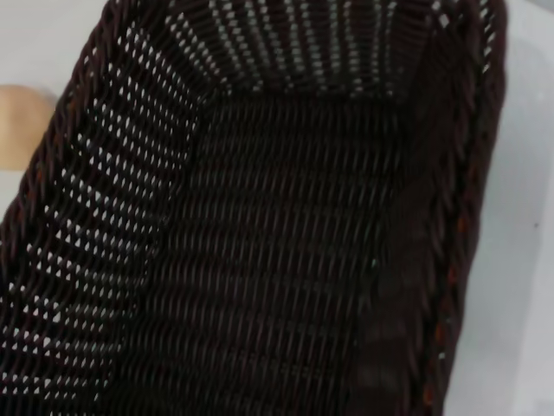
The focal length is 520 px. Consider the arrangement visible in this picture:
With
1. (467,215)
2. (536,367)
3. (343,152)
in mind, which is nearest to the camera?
(467,215)

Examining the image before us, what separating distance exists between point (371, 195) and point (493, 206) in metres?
0.065

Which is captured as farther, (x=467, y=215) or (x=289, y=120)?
(x=289, y=120)

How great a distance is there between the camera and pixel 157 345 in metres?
0.304

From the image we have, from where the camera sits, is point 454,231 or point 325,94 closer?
point 454,231

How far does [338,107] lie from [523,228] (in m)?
0.126

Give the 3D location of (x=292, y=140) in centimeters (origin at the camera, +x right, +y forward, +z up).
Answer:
(0.6, 32.6, 4.3)

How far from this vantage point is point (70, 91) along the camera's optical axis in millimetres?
267

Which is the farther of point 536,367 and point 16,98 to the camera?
point 16,98

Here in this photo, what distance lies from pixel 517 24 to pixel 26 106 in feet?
1.029

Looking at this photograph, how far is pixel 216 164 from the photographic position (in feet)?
1.102

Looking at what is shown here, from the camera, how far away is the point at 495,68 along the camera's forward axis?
0.695ft

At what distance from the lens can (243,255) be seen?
1.012 ft

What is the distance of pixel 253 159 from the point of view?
32.9 centimetres

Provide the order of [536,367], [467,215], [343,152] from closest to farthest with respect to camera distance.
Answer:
[467,215], [536,367], [343,152]

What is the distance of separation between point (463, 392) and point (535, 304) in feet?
0.185

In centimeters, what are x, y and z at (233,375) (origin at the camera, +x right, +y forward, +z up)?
(-2.7, 28.7, -9.1)

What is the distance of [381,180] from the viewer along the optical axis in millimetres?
302

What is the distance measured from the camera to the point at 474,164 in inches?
7.88

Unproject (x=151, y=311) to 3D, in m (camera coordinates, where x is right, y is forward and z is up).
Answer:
(-0.078, 0.312, -0.061)

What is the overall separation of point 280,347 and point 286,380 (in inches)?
0.67

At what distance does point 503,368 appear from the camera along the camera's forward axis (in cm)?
25.8

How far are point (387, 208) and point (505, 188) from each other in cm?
6.3
